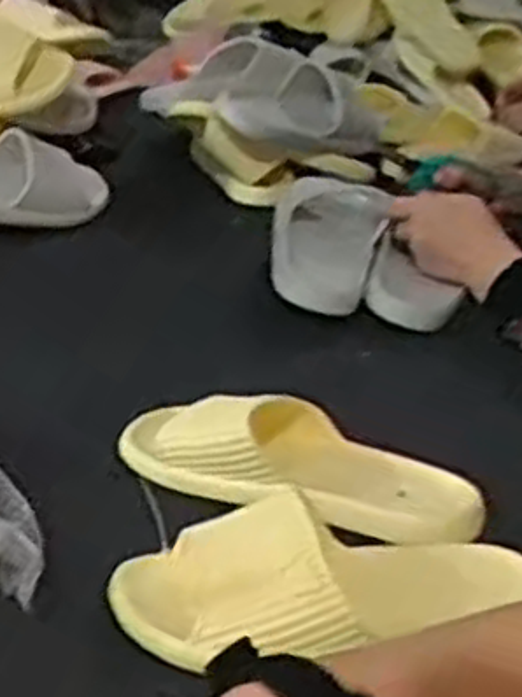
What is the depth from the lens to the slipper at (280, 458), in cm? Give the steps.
Edge pixels: (123, 428), (486, 513)
Physical span across the line of sight ≈ 25.9 cm
Span in the image = √((486 - 123)² + (513 - 428)²) = 373 px
Focal length ≈ 1130 px
Distance = focal length · physical span / span in the image = 1130 · 25.9 / 373 = 78.5 cm
